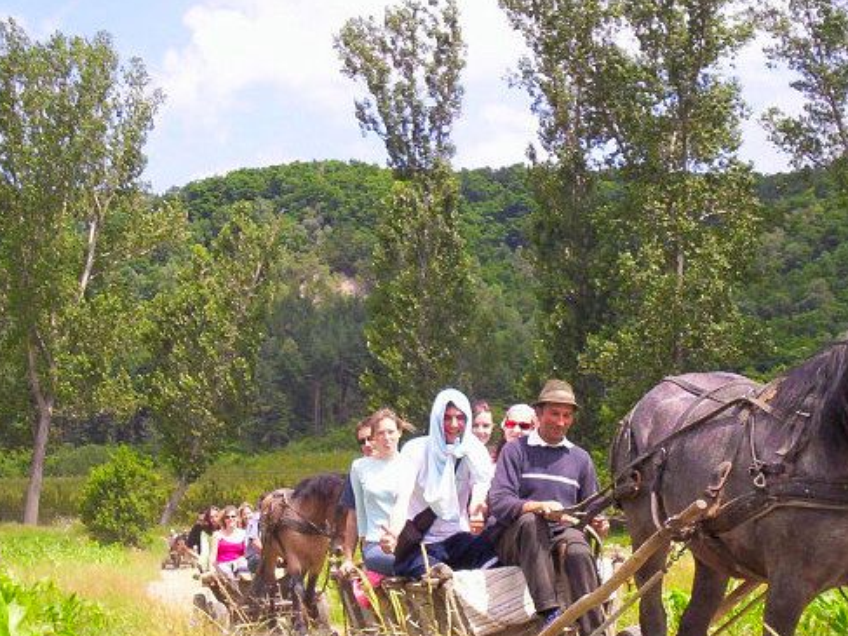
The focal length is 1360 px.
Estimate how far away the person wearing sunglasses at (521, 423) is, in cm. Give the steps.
Endpoints: (513, 404), (512, 441)
True size: about 22.2 cm
Size in pixels = sqrt((513 - 512)^2 + (441 - 404)^2) = 37 px
Distance = focal length * true size / size in pixels = 1360 * 22.2 / 37 = 816.0 cm
